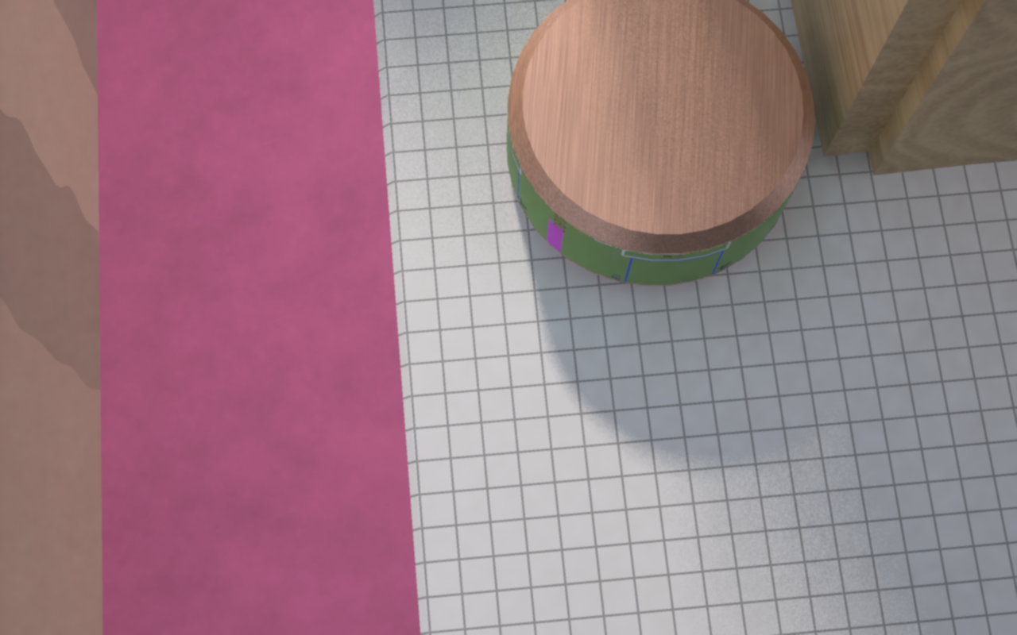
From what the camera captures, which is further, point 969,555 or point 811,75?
point 811,75

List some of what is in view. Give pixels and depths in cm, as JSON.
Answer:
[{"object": "can", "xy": [657, 134], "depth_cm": 39.3}]

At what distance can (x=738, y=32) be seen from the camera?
0.40 m

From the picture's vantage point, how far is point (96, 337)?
4.327ft

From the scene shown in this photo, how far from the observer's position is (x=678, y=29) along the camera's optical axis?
40.2 centimetres

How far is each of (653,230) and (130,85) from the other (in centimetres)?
112.2

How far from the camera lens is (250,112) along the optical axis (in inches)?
55.21

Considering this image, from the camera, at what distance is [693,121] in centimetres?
39.4

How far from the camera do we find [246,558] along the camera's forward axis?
4.175 feet

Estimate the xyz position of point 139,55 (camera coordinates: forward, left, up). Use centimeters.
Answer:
(141.9, 36.3, 25.8)

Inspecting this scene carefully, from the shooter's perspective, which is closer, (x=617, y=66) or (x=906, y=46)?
(x=906, y=46)

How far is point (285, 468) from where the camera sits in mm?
1297

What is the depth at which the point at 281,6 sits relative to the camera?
1437 mm

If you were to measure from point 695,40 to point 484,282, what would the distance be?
9.1 centimetres

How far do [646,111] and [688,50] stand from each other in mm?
22

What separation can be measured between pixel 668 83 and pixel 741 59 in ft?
0.07

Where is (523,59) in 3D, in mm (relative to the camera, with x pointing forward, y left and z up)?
(401, -4, 72)

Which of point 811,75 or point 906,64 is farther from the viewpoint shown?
point 811,75
